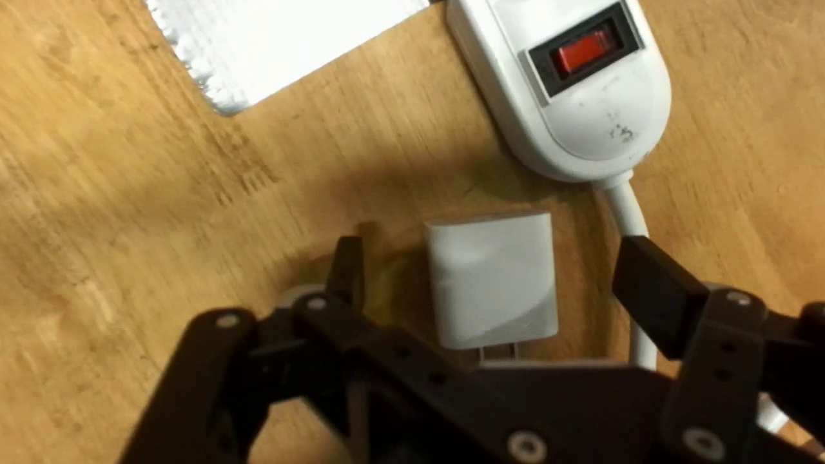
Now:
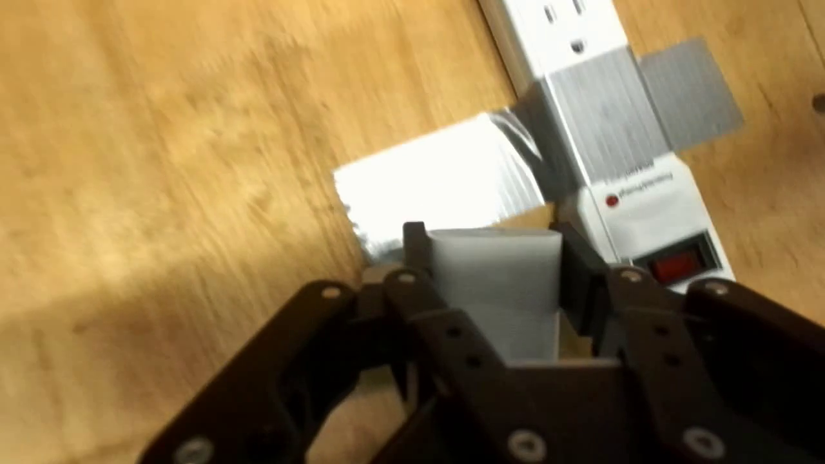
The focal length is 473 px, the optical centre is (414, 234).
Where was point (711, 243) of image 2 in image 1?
[630, 16]
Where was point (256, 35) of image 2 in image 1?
out of view
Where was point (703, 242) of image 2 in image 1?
[619, 14]
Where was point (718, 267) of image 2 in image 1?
[640, 47]
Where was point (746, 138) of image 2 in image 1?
out of view
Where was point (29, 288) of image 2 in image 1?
out of view
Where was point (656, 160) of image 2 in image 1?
out of view
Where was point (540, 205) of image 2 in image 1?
[425, 8]
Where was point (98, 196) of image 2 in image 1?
out of view
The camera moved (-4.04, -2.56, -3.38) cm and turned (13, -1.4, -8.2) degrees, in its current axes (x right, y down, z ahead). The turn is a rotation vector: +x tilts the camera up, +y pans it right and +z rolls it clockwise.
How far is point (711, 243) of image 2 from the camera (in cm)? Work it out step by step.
Same point in image 1: (630, 16)
Lens distortion: small
Without the rotation = (630, 16) rotated by (-13, 1.4, 8.2) degrees = (649, 165)
Parallax in y = 165 - 243 = -78 px
Pixels from centre = 165 - 234 = -69 px
Depth = (focal length · move down - pixels from centre · move ahead) / parallax = (473 · (-2.56) - (-69) · (-3.38)) / (-78) = (-1210.88 - 233.22) / (-78) = -1444.1 / (-78) = 18.5 cm
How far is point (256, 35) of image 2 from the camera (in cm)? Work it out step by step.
Same point in image 1: out of view, so can't triangulate
Depth by eye ≈ 20.9 cm
